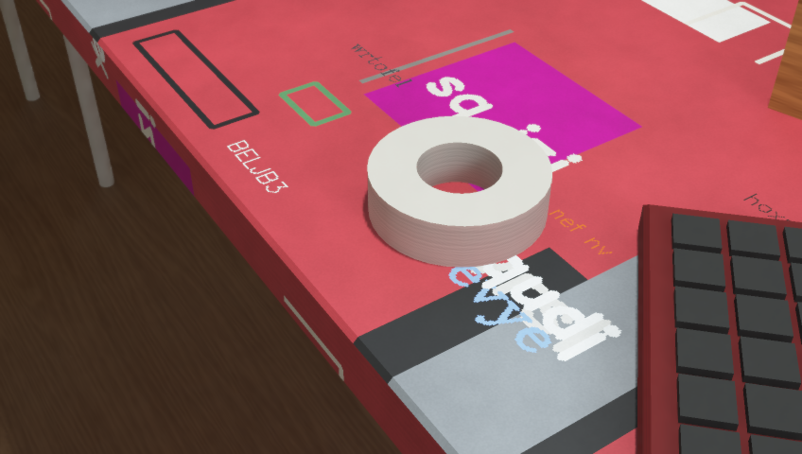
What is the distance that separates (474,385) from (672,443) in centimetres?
6.4

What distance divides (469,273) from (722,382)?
96 mm

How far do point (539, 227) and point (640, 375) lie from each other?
0.08m

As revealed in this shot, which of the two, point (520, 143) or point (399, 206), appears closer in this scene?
point (399, 206)

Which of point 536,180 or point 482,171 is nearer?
point 536,180

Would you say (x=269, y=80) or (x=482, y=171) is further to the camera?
(x=269, y=80)

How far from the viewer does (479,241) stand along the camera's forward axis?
34.0 centimetres

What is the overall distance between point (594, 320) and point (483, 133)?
9.0 cm

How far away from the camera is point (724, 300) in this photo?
31.0 cm

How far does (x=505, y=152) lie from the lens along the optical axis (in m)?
0.37

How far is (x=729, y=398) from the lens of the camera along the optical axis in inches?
10.99

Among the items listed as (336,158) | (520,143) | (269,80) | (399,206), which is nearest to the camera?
(399,206)

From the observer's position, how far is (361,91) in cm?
43.7

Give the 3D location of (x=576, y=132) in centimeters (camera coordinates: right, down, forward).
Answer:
(7.4, -4.0, 41.2)

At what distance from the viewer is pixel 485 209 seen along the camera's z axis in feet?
1.12

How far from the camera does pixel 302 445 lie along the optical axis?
1397 millimetres

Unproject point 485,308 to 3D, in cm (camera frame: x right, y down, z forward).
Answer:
(2.9, 2.8, 33.1)

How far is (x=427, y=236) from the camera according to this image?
13.42 inches

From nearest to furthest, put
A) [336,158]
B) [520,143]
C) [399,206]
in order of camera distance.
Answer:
[399,206], [520,143], [336,158]

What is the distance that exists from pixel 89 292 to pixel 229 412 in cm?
37.1

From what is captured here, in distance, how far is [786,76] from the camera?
1.359 ft

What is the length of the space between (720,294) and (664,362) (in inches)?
1.38

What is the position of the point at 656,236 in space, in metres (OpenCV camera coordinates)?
(0.089, 0.003, 0.339)
